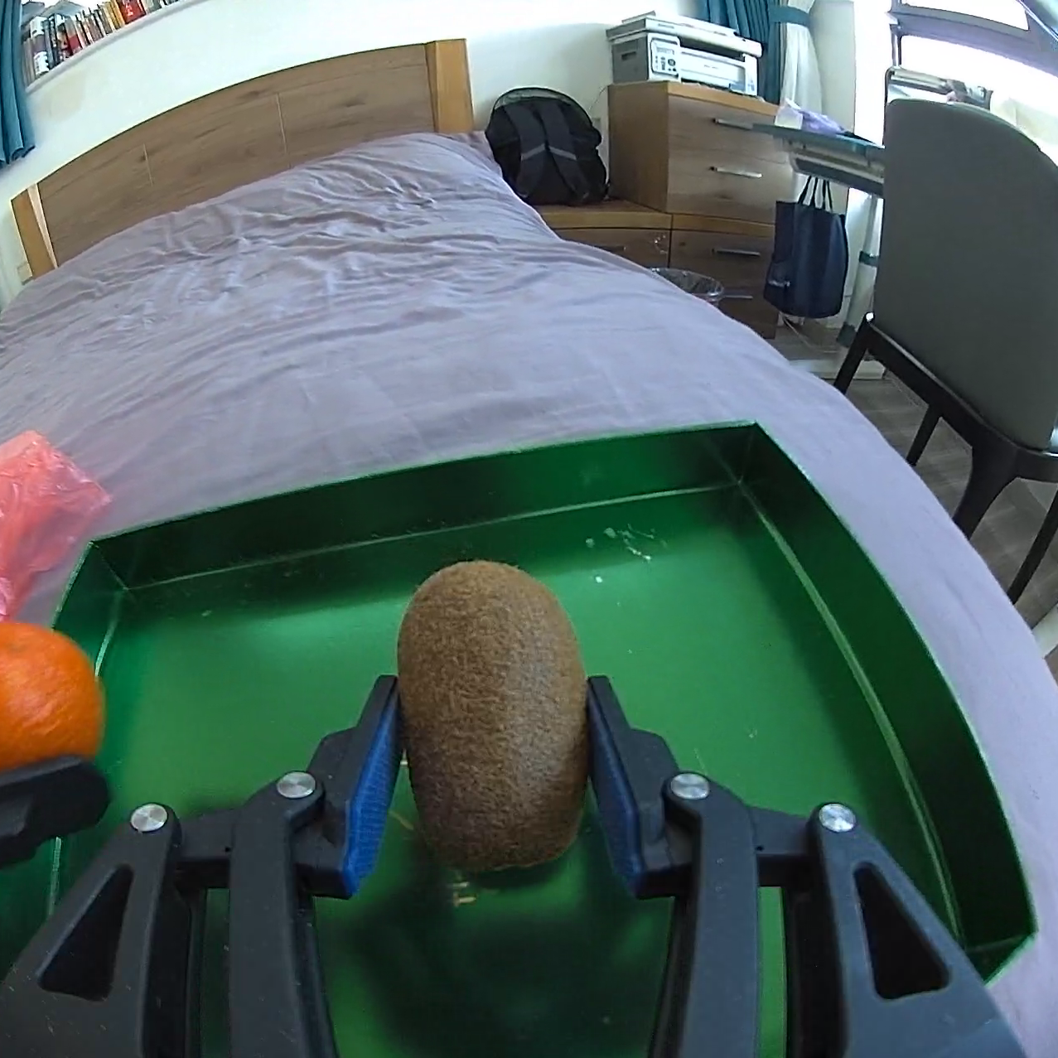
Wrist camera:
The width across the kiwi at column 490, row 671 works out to 37 millimeters.
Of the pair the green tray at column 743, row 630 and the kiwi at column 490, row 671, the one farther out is the green tray.
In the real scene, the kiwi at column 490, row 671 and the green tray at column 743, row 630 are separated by 102 millimeters, point to point.
